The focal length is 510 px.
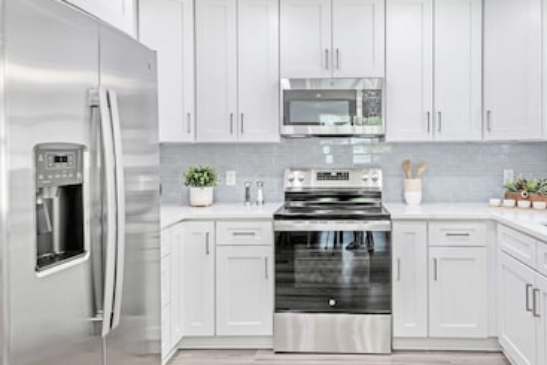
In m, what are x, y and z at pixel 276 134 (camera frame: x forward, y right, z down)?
(3.68, 0.03, -0.34)

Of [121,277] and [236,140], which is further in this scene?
[236,140]

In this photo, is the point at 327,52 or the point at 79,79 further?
the point at 327,52

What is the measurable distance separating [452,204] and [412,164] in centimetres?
44

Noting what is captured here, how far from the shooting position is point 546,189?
3.40 m

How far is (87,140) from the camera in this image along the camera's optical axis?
1.60 m

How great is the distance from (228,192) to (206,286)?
874 millimetres

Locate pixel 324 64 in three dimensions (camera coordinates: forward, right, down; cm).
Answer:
(360, 37, -84)

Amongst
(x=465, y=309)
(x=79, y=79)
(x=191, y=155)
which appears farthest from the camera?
(x=191, y=155)

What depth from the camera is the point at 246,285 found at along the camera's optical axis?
3.37 metres

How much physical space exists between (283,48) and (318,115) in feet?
1.81

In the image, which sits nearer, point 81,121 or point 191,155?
point 81,121

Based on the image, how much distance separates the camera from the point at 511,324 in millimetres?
2854

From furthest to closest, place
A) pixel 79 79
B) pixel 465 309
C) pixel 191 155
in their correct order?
pixel 191 155 → pixel 465 309 → pixel 79 79

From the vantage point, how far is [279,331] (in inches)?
131

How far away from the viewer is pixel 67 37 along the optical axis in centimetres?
150

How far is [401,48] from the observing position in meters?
3.54

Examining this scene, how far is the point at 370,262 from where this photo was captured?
3.23 metres

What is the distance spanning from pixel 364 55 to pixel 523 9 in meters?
1.08

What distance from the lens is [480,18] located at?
345 cm

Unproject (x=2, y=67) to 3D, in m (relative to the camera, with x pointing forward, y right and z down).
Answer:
(1.26, -0.63, -0.27)

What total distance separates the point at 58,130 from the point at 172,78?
2.16 m

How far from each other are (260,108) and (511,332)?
2.19m
